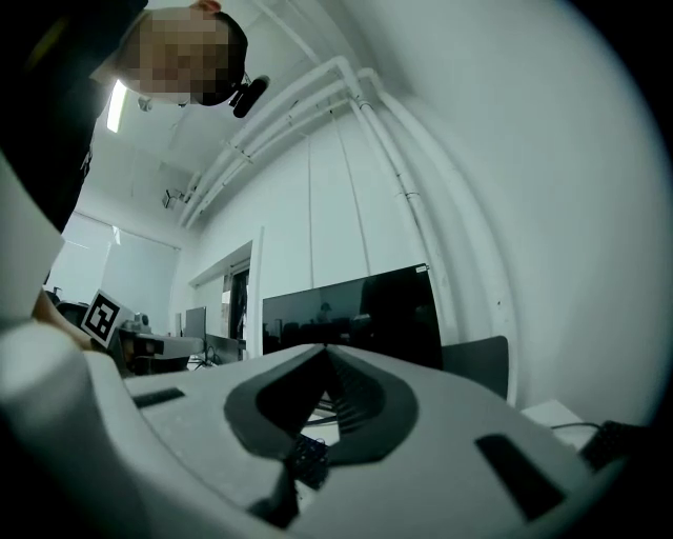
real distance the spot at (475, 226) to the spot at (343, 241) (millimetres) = 553
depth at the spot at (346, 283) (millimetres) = 443
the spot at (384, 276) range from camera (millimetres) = 387
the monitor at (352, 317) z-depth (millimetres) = 409
